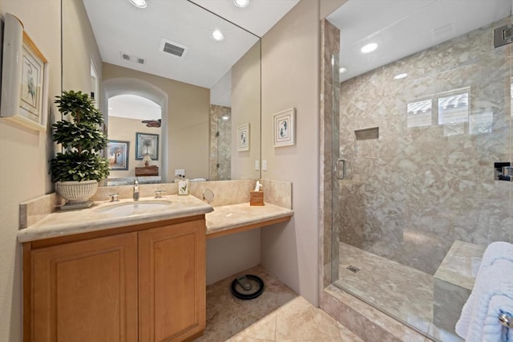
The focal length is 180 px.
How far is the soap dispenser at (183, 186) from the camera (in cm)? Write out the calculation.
Edges: (183, 175), (183, 195)
True size: about 18.2 cm
Apparent size = 195 - 175 = 20 px
Depth = focal length * true size / apparent size = 180 * 18.2 / 20 = 163.8 cm
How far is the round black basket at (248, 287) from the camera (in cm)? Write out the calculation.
Edges: (229, 287), (264, 287)
True size: about 34.7 cm
Apparent size = 264 - 229 = 35 px
Depth = focal length * true size / apparent size = 180 * 34.7 / 35 = 178.5 cm
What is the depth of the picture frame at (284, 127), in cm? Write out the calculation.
Edges: (284, 110), (284, 146)
True size: about 35.5 cm
Apparent size = 146 - 110 = 36 px
Depth = focal length * true size / apparent size = 180 * 35.5 / 36 = 177.5 cm
